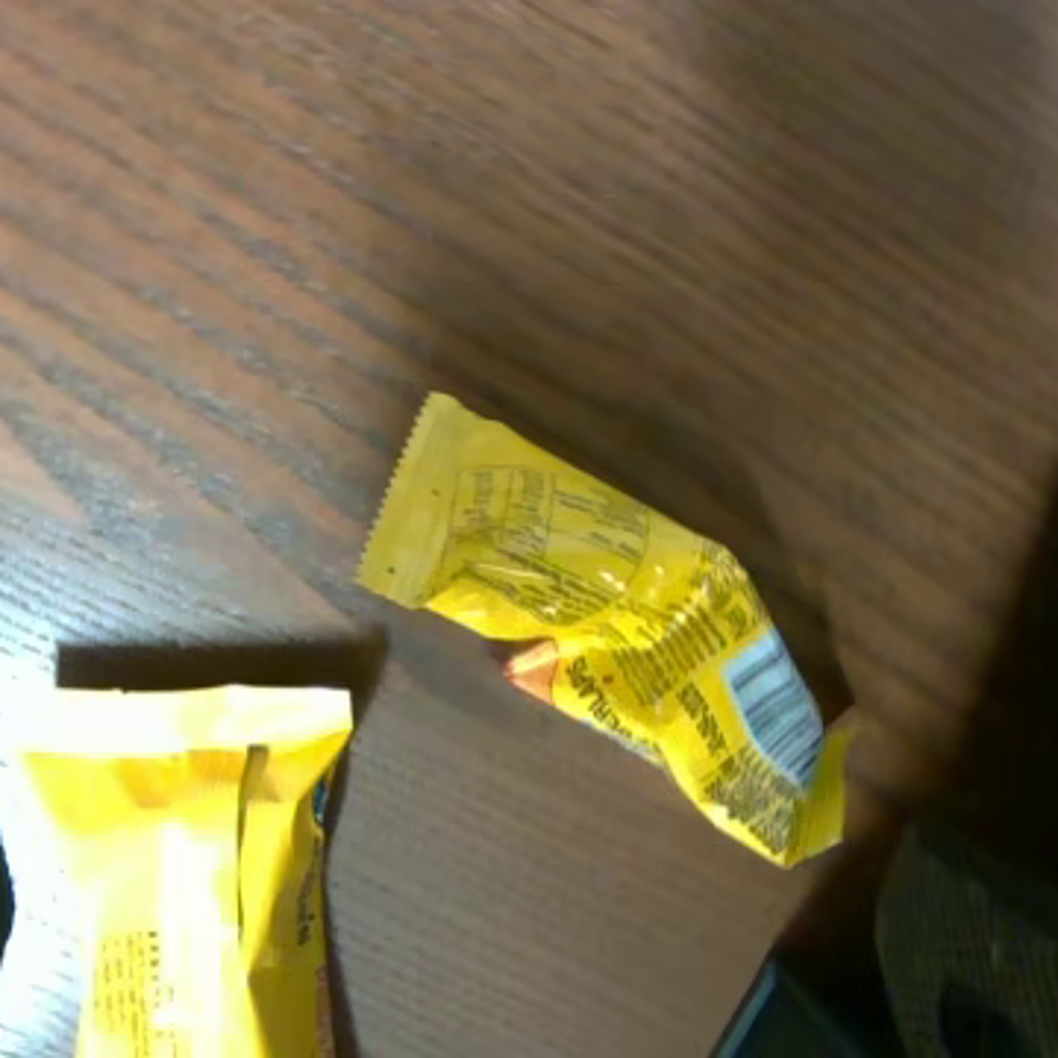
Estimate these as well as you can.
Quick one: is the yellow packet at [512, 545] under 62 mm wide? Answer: yes
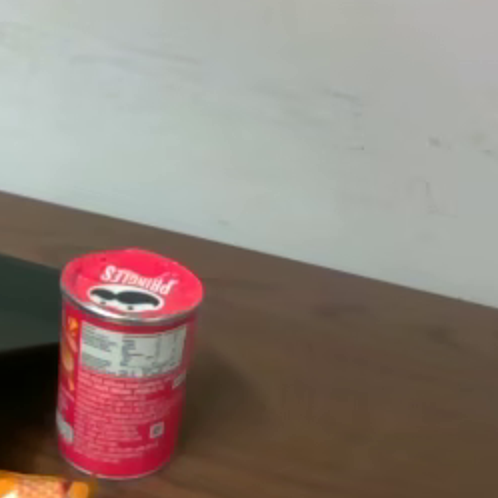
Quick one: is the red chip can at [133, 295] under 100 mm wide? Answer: yes
